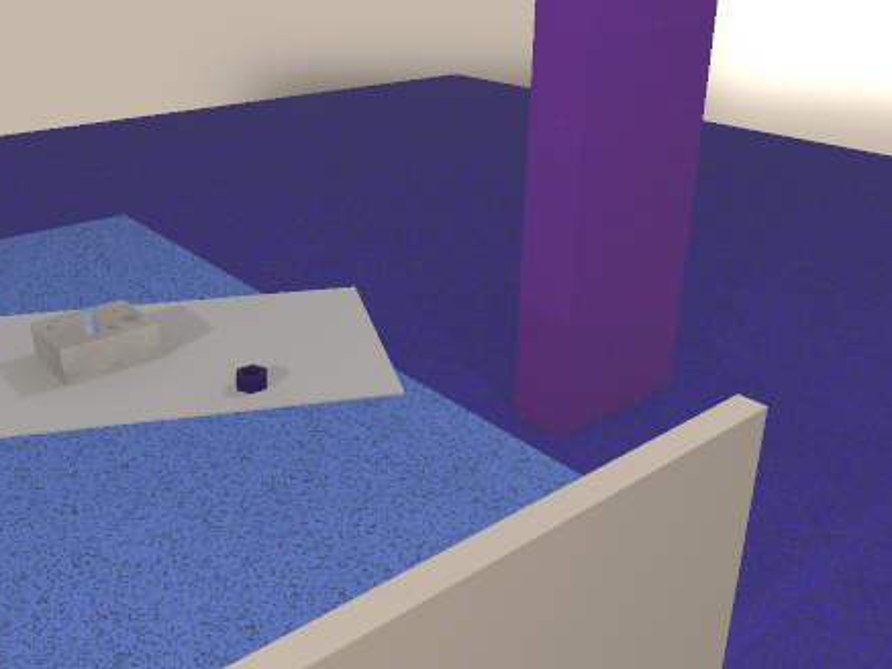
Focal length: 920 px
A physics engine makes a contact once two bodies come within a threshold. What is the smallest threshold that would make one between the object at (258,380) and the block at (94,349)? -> roughly 9 cm
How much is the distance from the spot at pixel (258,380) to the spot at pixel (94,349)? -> roughly 15 cm
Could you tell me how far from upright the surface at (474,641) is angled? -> roughly 0 deg
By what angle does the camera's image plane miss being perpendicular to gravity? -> roughly 65 deg
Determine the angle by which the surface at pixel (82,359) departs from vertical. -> roughly 0 deg
